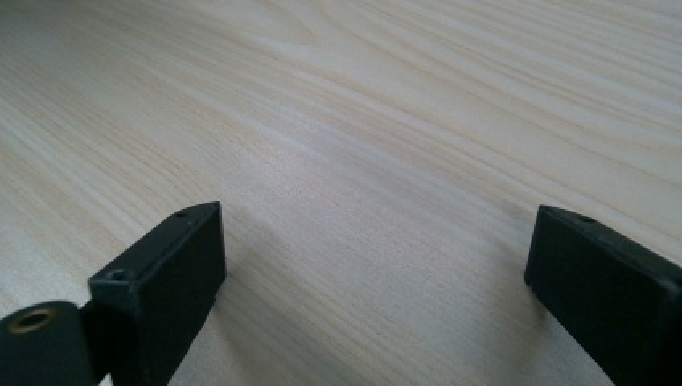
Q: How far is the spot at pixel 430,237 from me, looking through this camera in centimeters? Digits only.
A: 10.8
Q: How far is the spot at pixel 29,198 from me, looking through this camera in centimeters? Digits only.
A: 11.4
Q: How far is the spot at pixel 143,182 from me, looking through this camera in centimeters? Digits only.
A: 11.7
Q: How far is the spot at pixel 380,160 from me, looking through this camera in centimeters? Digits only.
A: 12.1
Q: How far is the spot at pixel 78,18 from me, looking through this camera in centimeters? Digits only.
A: 15.6
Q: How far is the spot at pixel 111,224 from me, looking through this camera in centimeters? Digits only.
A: 11.0
